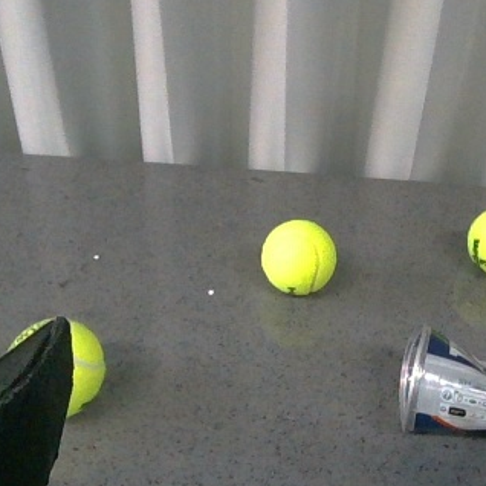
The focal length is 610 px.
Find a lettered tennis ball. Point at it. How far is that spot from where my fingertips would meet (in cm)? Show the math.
Where the fingertips would meet: at (313, 345), depth ~ 10.2 cm
Lettered tennis ball: at (300, 249), depth ~ 52.9 cm
Ahead = object depth - fingertip depth = 52.9 - 10.2 = 42.7 cm
Right of the fingertips ~ 2.6 cm
Down from the fingertips ~ 0.7 cm
Total distance = sqrt(ahead**2 + right**2 + down**2) = sqrt(42.7**2 + 2.6**2 + 0.7**2) = 42.8 cm
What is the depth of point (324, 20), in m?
0.671
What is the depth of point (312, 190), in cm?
74.0
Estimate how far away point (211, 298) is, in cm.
54.9
